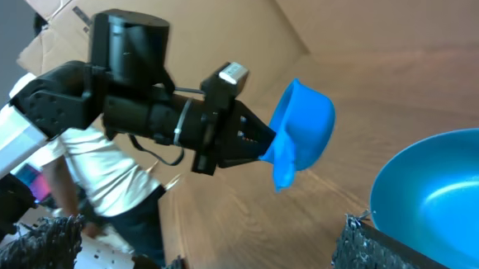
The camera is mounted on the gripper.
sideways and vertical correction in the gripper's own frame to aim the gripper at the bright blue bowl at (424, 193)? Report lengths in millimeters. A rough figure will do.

Right 264 millimeters; down 135 millimeters

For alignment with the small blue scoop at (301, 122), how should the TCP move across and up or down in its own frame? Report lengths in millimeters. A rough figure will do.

Right 83 millimeters; down 24 millimeters

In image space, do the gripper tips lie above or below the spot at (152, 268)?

Above

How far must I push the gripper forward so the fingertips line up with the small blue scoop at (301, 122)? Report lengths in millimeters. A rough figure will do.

162 millimeters

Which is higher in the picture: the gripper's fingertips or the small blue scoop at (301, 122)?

The small blue scoop at (301, 122)

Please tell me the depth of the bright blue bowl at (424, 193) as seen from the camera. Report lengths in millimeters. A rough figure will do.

331 millimeters

